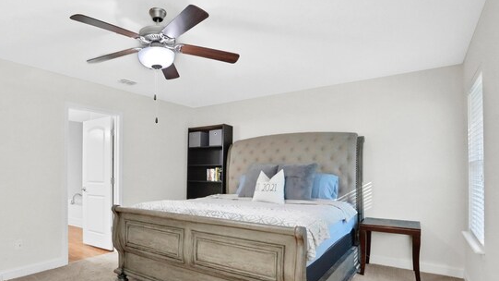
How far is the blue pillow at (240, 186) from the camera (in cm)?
390.2
